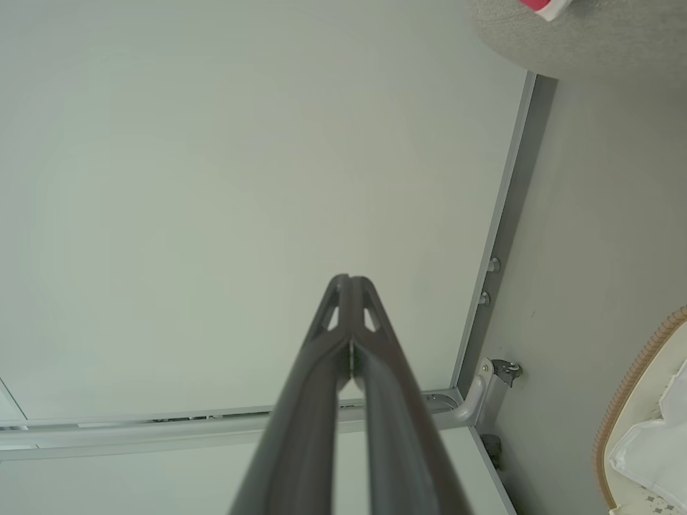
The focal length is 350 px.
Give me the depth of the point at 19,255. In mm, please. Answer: Roughly 673 mm from the viewpoint.
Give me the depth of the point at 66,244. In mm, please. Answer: Roughly 679 mm from the viewpoint.
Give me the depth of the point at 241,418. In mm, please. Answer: Roughly 931 mm from the viewpoint.
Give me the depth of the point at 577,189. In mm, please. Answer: Roughly 667 mm from the viewpoint.
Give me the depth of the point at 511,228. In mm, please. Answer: Roughly 861 mm from the viewpoint.
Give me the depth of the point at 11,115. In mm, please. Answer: Roughly 579 mm from the viewpoint.
